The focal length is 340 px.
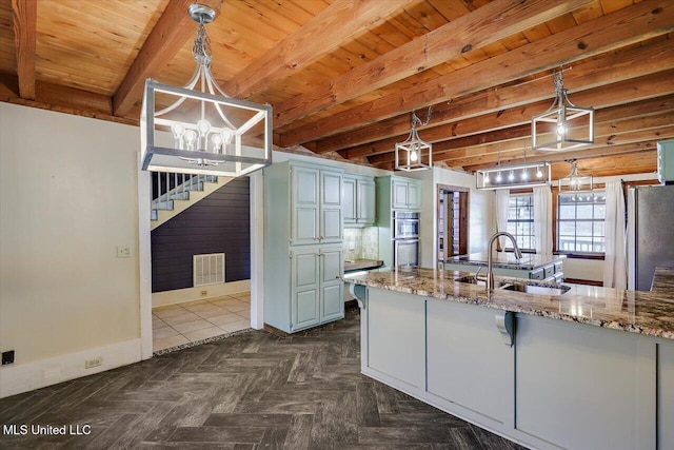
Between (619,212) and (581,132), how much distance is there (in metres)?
3.55

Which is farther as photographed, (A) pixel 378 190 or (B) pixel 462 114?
(A) pixel 378 190

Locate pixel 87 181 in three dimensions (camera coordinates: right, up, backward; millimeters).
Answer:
(-2379, 412, -3211)

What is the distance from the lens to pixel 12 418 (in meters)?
2.51

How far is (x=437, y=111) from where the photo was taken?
3.77 meters

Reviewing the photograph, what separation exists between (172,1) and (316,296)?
3476 millimetres

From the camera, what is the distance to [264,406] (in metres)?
2.67

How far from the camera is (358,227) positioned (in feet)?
17.9

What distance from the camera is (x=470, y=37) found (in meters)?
2.02

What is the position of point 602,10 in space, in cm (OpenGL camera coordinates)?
(159, 129, -202)

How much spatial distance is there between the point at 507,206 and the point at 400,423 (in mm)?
6787

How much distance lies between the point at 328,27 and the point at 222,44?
87 cm

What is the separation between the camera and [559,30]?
7.38ft

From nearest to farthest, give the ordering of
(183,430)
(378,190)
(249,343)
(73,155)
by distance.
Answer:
(183,430), (73,155), (249,343), (378,190)

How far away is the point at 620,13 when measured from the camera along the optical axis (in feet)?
6.51

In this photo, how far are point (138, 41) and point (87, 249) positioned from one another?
6.59 feet

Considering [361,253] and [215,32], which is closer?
[215,32]

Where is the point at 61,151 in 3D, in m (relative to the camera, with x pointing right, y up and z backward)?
(-2.52, 0.67, -3.07)

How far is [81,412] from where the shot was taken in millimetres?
2584

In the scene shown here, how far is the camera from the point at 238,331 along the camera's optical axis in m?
4.43

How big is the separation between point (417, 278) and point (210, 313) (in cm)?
370

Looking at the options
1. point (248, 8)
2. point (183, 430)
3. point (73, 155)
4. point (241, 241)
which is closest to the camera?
point (248, 8)

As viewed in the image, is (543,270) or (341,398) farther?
(543,270)
